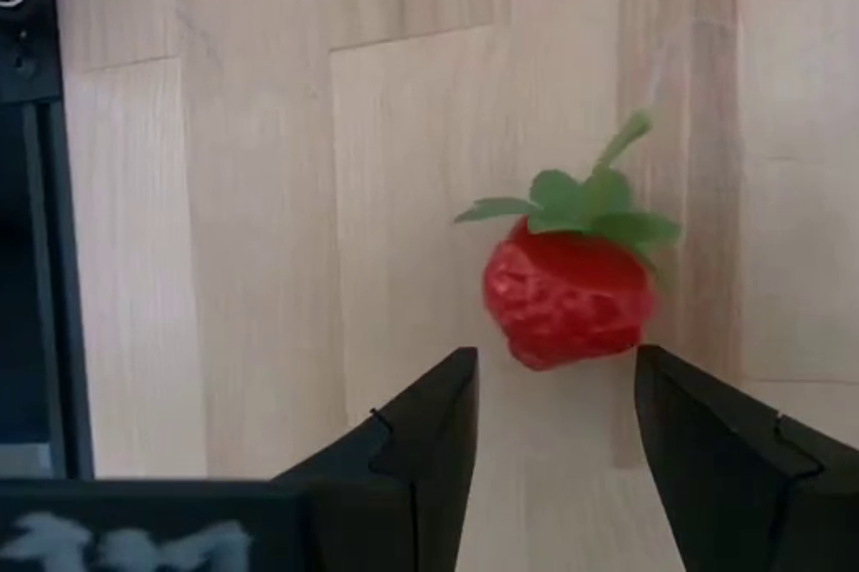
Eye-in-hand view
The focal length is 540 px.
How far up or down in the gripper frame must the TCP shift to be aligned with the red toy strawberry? 2.2 centimetres up.
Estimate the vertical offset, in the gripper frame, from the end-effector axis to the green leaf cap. 2.8 centimetres up.
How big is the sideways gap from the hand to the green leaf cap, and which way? 0.8 centimetres to the right.
